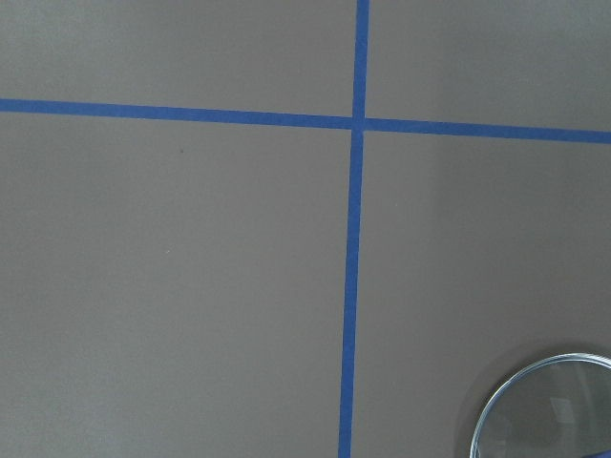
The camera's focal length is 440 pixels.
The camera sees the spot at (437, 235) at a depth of 360 millimetres.
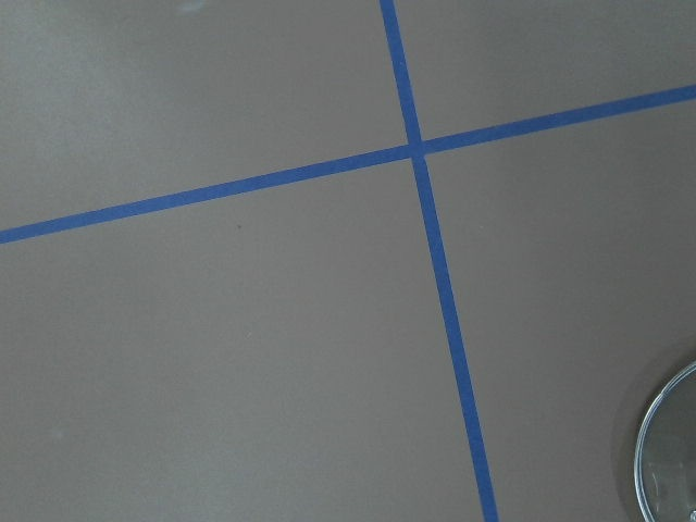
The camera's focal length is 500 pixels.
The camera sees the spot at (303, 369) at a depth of 371 millimetres.
